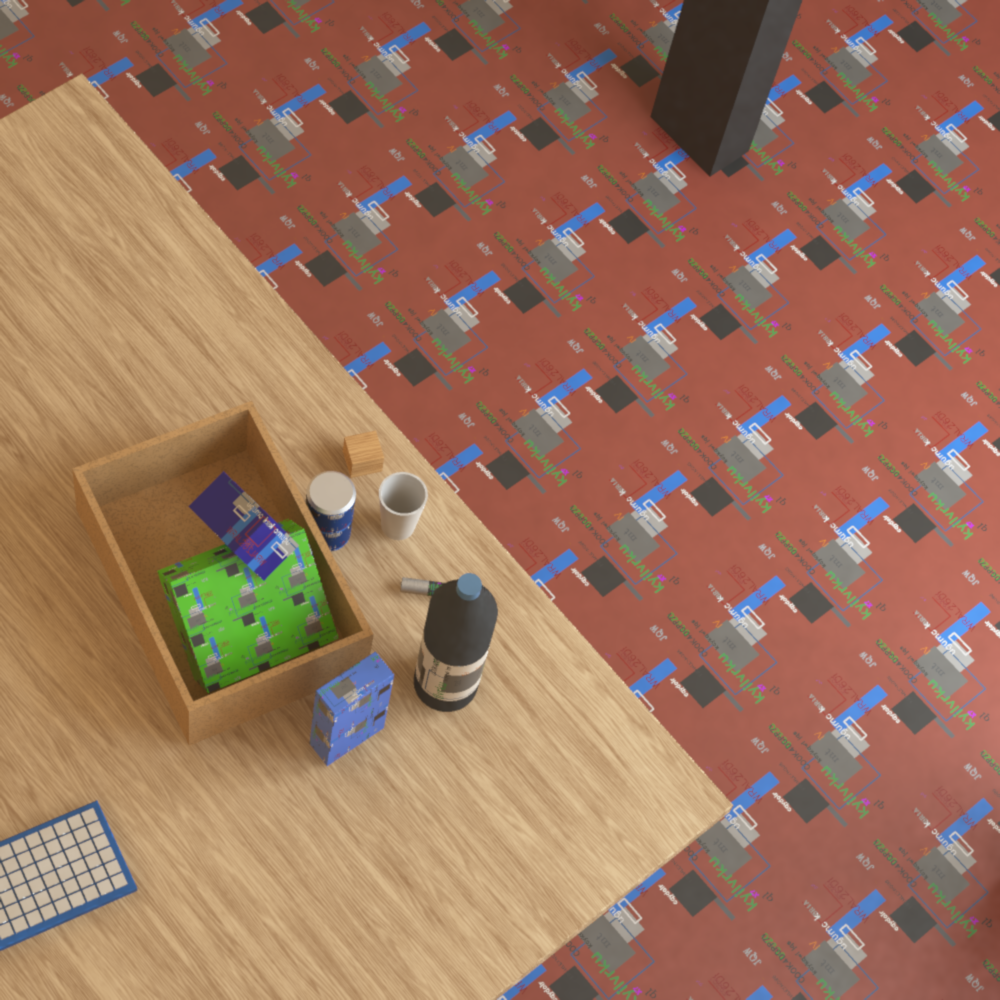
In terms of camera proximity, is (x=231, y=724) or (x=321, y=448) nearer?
(x=231, y=724)

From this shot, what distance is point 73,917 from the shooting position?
2.951 metres

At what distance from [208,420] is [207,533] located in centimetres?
16.2

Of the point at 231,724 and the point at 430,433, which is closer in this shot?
the point at 231,724

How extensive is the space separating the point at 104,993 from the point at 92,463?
693 millimetres

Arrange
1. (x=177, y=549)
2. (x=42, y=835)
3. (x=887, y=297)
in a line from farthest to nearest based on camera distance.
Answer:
1. (x=887, y=297)
2. (x=177, y=549)
3. (x=42, y=835)

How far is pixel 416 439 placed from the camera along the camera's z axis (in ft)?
13.226

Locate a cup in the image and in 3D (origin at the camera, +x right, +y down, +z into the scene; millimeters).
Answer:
(401, 504), at (-137, 6, 3255)

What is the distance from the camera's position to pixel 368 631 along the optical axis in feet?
10.020

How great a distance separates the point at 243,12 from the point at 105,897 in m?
2.022

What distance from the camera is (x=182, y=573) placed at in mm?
3032

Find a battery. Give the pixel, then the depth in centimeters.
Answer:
(419, 586), 320.2 centimeters

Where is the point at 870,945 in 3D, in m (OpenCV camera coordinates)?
(0.585, 0.704, 3.710)

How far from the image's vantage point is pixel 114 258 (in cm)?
340.8

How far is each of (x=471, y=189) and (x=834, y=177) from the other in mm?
686

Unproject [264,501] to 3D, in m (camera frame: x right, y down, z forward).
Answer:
(-0.326, 0.002, 3.253)

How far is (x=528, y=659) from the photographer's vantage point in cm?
319.4

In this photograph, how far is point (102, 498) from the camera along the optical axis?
320.3 cm

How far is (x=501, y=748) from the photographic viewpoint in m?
3.130
